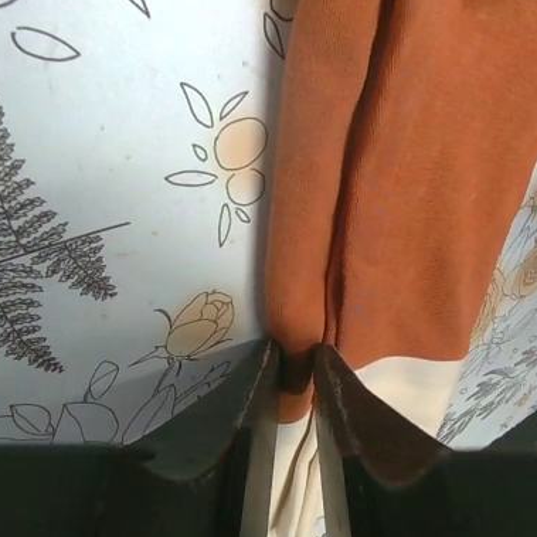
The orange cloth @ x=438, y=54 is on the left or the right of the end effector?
right
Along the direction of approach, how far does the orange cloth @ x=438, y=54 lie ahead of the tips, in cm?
3.6
